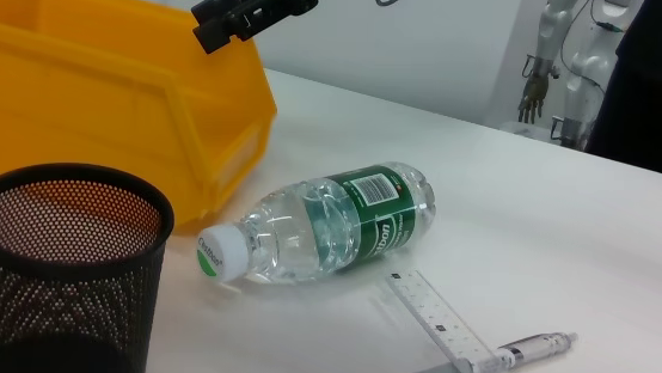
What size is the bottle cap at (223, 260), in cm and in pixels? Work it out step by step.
Physical size: about 3.1 cm
Edge pixels: (223, 225), (223, 281)
Size in the image = 281 - 225 = 56 px
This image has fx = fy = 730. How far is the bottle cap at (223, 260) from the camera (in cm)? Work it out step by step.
Depth = focal length * physical size / size in the image = 730 * 3.1 / 56 = 40.4 cm
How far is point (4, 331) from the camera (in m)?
0.282
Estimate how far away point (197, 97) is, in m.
0.564
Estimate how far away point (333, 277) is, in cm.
46.9
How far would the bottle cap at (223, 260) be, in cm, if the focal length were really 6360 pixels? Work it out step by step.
Depth = focal length * physical size / size in the image = 6360 * 3.1 / 56 = 352.1 cm
